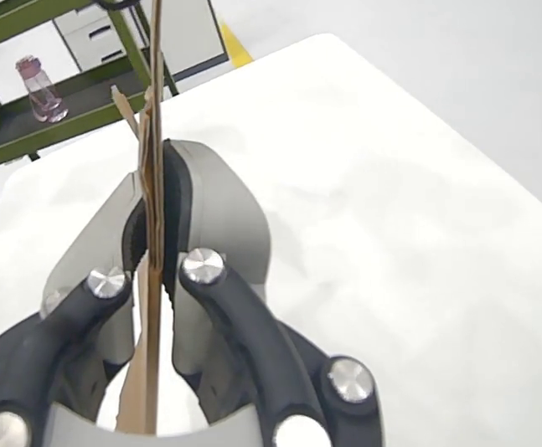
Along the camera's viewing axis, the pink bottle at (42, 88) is 0.971 m out.
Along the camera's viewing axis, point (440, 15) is 1.507 m out.
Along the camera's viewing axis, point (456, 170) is 0.391 m out.
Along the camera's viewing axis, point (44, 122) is 0.997 m out.
